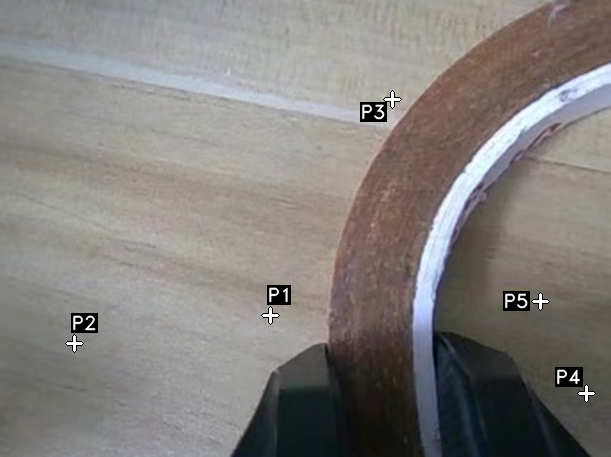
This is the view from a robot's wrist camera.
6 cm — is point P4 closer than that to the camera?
Nope.
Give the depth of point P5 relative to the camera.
11.1 cm.
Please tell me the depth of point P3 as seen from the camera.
12.9 cm.
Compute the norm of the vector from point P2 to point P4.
8.7 cm.
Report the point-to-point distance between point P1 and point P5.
4.4 cm.
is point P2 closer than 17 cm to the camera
Yep.
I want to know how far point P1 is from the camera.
11.9 cm.
